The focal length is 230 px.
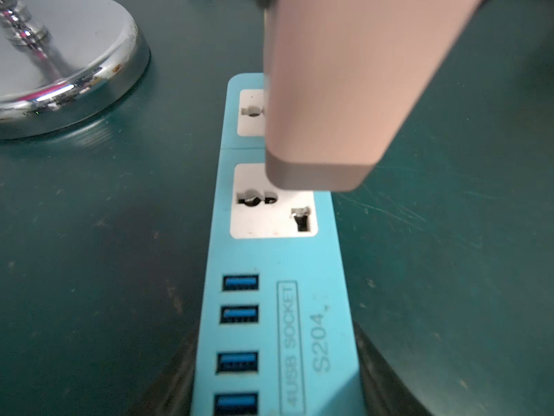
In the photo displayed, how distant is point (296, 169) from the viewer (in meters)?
0.058

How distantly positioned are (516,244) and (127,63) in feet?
0.870

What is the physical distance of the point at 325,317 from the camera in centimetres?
7.4

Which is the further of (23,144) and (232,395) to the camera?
(23,144)

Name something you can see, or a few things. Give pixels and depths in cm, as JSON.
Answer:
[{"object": "pink adapter", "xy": [338, 107], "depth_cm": 4.4}]

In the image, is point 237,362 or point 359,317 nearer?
point 237,362

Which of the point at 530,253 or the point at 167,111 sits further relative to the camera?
the point at 167,111

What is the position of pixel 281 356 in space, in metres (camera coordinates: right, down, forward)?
(0.001, 0.040, 0.068)

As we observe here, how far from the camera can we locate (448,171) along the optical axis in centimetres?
13.3

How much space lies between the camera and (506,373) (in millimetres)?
89

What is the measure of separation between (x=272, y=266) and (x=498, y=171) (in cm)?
14.5

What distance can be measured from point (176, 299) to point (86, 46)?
18.6 cm

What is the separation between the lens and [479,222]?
118 mm

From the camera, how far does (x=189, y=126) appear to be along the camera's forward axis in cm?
15.4

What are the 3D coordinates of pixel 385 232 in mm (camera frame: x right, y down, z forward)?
(54, 11, 116)

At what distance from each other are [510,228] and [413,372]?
8.6cm

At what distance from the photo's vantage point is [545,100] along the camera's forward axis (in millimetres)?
160

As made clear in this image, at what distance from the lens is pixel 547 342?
9.4 centimetres
